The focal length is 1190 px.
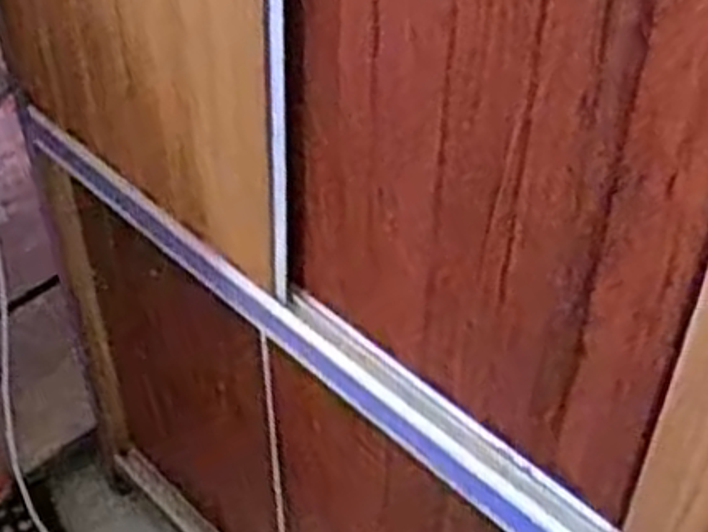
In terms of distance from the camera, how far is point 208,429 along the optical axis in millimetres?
1068

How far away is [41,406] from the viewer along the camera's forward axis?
3.529 ft

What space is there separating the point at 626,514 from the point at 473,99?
203 millimetres

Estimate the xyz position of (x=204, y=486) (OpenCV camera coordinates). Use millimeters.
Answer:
(-136, 202, 1076)

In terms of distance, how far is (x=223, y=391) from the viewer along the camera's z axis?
41.51 inches

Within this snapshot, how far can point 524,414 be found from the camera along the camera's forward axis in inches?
23.35

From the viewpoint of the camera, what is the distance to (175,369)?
1.053 m

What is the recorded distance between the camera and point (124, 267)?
101.3 centimetres

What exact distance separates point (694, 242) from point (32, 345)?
2.384ft

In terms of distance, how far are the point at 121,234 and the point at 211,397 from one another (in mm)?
172

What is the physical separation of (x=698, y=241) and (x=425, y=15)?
0.145 m

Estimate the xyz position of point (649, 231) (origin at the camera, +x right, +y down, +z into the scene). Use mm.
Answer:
(112, -13, 477)

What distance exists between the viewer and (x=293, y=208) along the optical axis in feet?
2.121

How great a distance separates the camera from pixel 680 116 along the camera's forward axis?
0.434m

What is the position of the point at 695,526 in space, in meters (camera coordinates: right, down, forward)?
(0.140, 0.109, 0.516)

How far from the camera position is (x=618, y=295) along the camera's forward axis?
511mm
